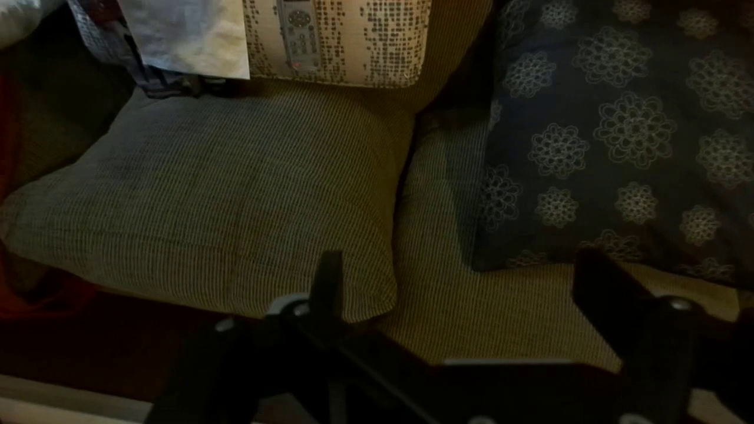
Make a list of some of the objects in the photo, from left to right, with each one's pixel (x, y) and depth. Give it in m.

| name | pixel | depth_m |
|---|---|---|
| red cloth | [73, 292] | 0.702 |
| white paper | [206, 37] | 0.618 |
| gray remote control | [300, 32] | 0.600 |
| dark blue floral pillow | [624, 129] | 0.574 |

